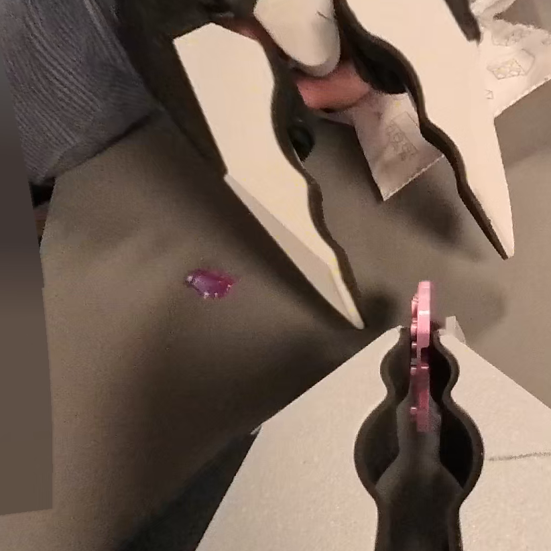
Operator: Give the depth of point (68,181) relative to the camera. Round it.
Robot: Approximately 38 centimetres
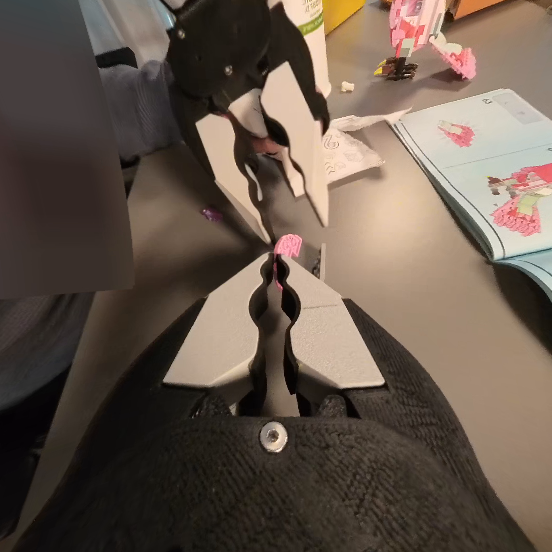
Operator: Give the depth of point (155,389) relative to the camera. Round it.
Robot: Approximately 6 centimetres
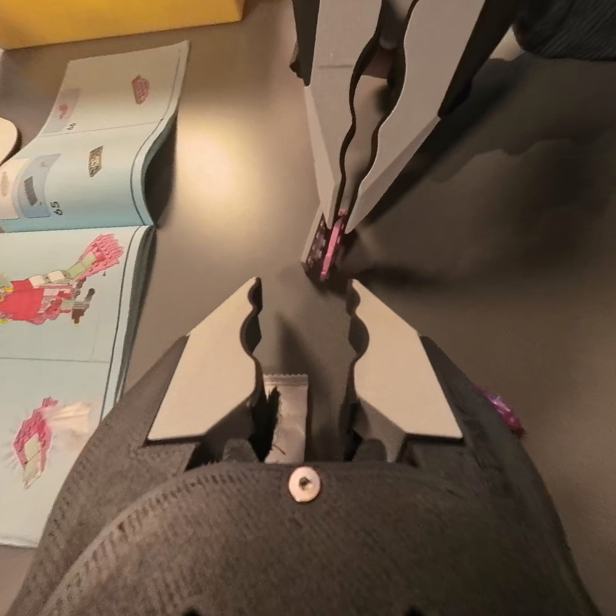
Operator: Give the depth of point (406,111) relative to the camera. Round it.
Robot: Approximately 11 centimetres
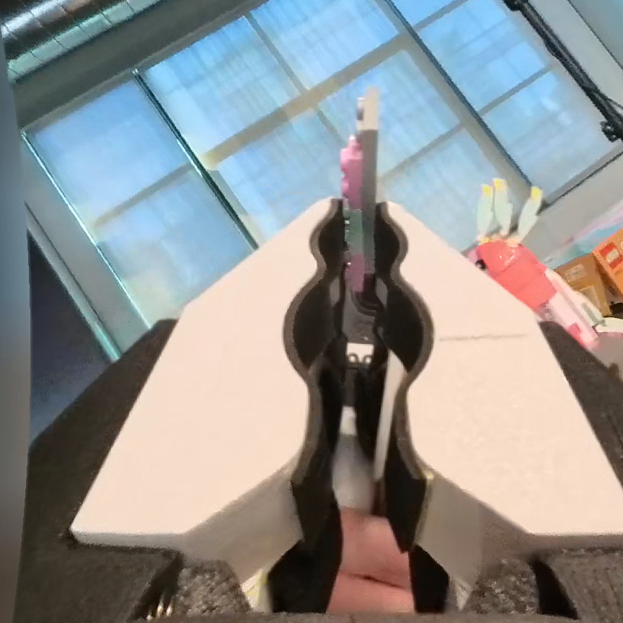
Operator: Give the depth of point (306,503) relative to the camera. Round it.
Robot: Approximately 8 centimetres
